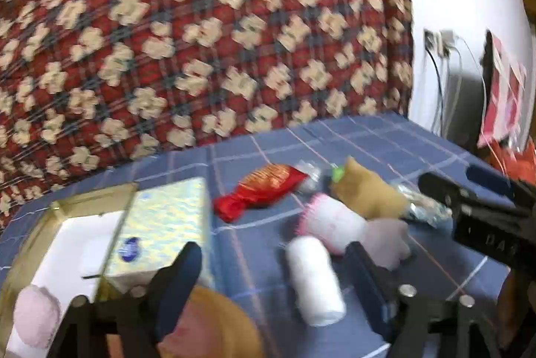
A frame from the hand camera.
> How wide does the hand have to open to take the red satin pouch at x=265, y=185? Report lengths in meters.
around 0.047 m
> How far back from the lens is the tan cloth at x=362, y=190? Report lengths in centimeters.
around 19.2 cm
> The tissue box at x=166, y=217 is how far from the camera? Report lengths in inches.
around 7.8 in
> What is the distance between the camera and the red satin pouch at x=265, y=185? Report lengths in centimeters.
around 27.4 cm
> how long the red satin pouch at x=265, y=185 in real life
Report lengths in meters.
around 0.110 m
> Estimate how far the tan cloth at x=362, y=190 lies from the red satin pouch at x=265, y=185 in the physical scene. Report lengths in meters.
around 0.121 m
